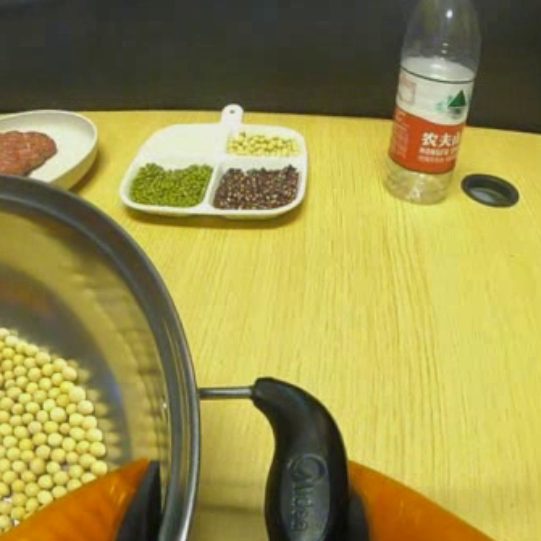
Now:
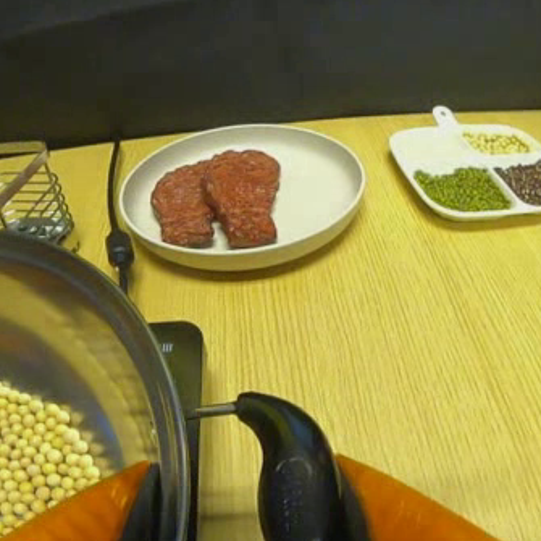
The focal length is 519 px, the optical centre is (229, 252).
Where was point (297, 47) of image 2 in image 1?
[116, 44]
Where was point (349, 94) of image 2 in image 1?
[171, 89]
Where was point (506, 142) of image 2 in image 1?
[276, 146]
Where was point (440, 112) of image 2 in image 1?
[229, 110]
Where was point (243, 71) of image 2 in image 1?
[72, 64]
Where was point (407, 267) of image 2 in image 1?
hidden
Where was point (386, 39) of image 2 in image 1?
[197, 38]
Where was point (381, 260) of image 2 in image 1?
hidden
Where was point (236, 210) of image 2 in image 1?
out of view
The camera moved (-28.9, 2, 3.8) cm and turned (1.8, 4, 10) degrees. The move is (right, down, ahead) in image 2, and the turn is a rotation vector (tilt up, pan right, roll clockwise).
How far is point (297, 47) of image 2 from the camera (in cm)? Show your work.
Same point in image 1: (116, 44)
Lens distortion: too large to triangulate
Estimated depth: about 51.4 cm
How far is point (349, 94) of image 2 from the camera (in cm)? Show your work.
Same point in image 1: (171, 89)
Lens distortion: too large to triangulate
Estimated depth: about 54.9 cm
